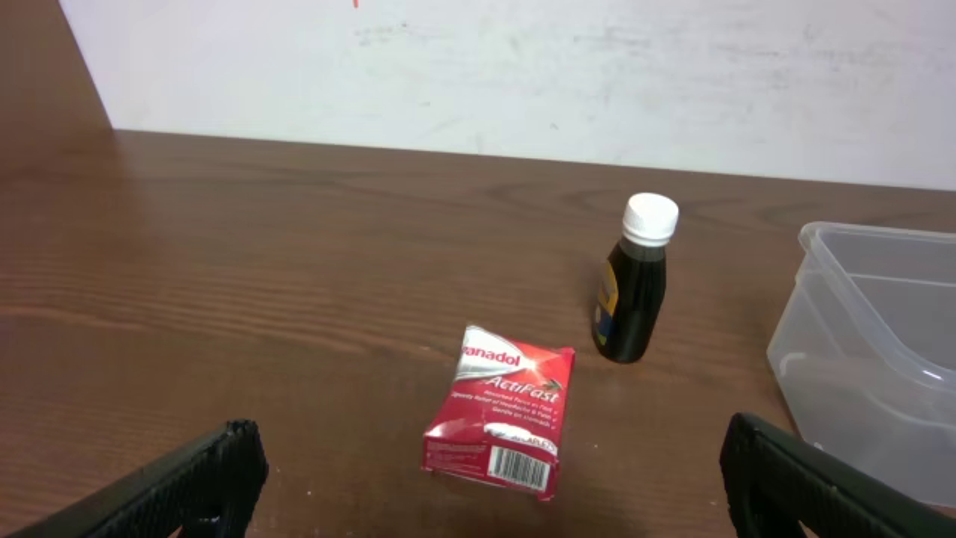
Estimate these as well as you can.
[request] To put the bottle @ <635, 268> dead centre, is aiming the camera a bit more to the right the correct fix?
[reply] yes
[request] Is 'go left' good advice for getting the gripper to the bottle @ <635, 268>, judging by the camera view?
[reply] no
